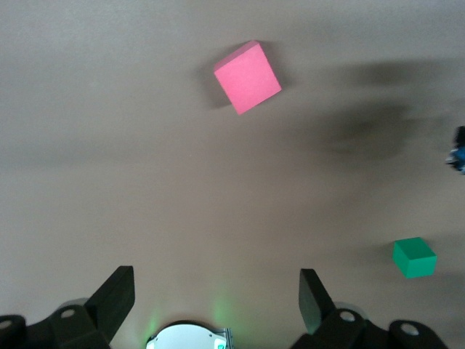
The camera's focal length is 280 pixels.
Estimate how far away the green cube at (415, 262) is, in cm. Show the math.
Real span ~ 7.1 cm
Opposite edges: (412, 238), (417, 277)
Span in pixels = sqrt((417 - 412)**2 + (277 - 238)**2) = 39 px
Distance from the camera = focal length * real span / span in pixels = 280 * 7.1 / 39 = 51.0 cm
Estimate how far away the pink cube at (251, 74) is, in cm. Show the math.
Real span ~ 5.9 cm
Opposite edges: (224, 90), (269, 64)
Span in pixels = sqrt((269 - 224)**2 + (90 - 64)**2) = 52 px
Distance from the camera = focal length * real span / span in pixels = 280 * 5.9 / 52 = 31.8 cm
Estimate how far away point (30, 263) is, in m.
0.536
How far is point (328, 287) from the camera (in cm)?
60.1
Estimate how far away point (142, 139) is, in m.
0.422
